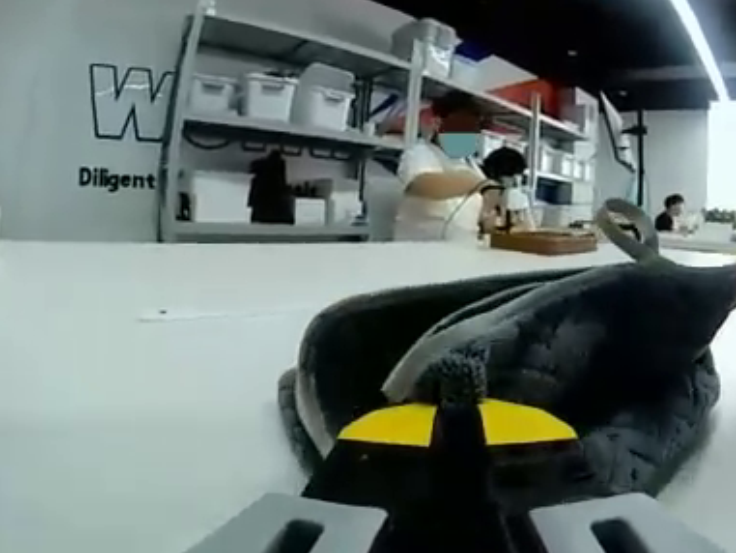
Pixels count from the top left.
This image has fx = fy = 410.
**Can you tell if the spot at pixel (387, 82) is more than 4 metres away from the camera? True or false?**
False

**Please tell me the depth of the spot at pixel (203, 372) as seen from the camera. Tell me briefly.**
0.29 metres from the camera.

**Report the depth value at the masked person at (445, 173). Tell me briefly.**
Looks like 1.51 metres.

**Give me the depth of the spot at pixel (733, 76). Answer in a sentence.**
Its depth is about 3.11 metres.

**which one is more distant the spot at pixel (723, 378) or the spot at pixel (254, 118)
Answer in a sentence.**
That would be the spot at pixel (254, 118).

